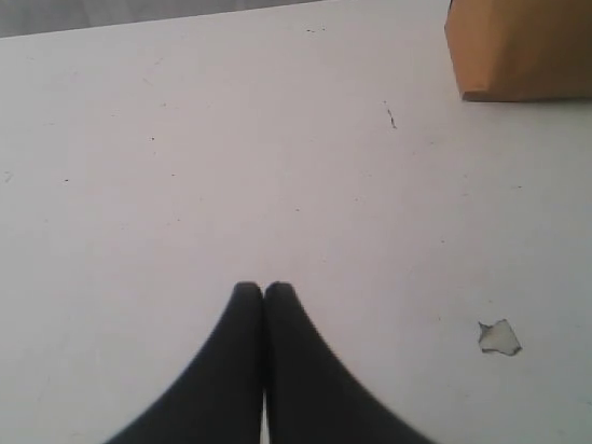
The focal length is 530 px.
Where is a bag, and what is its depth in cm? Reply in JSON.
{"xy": [524, 19], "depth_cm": 38.0}
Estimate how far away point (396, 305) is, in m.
0.31
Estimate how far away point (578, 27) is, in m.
0.38
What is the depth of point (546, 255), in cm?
32.3
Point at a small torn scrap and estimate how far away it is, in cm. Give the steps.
Position in the image: (498, 338)
Opposite edges: (479, 341), (515, 336)
Size in the image = sqrt((515 - 479)**2 + (341 - 336)**2) = 36 px
Physical size ~ 1.9 cm
Depth = focal length * physical size / size in the image = 530 * 1.9 / 36 = 28.0 cm
